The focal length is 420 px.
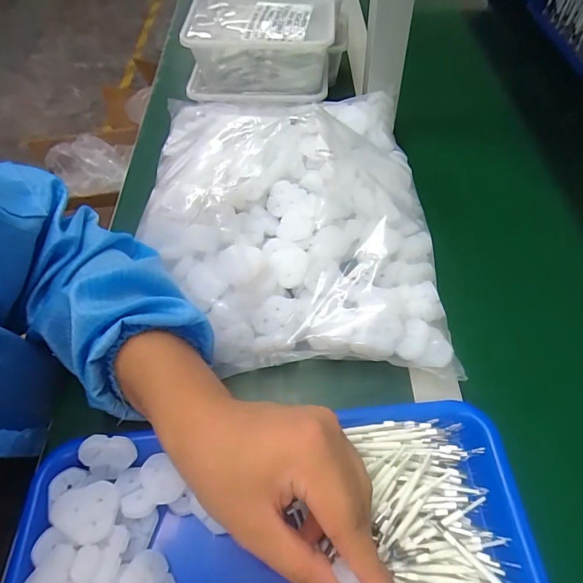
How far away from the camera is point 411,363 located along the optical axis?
343 millimetres

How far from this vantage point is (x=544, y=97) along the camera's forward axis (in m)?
0.67

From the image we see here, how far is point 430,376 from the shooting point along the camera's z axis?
343mm

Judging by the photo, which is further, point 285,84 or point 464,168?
point 464,168

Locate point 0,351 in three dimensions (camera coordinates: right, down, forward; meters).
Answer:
(-0.189, 0.039, 0.286)

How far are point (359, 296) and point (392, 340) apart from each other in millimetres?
46

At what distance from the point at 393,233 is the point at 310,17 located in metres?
0.27

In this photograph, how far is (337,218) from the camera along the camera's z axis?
0.41 meters

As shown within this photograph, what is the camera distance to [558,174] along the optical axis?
77.1cm

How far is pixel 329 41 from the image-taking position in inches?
17.00

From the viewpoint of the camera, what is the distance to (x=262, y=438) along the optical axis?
0.766 ft

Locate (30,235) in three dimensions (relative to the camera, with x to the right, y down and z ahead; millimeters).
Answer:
(-178, -39, 298)

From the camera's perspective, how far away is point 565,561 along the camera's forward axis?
0.61m

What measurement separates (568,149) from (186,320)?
2.492 ft

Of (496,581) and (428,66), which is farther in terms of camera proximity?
(428,66)

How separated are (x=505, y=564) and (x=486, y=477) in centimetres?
5.2

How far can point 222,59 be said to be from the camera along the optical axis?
1.482 ft

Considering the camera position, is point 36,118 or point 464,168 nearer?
point 464,168

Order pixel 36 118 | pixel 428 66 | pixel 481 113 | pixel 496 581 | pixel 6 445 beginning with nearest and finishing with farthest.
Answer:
pixel 496 581 → pixel 6 445 → pixel 481 113 → pixel 428 66 → pixel 36 118

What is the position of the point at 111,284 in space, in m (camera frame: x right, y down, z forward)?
(-0.127, -0.005, 0.307)

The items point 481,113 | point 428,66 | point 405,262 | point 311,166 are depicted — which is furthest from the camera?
point 428,66

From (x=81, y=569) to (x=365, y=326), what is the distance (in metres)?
0.25

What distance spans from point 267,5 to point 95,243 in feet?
1.10
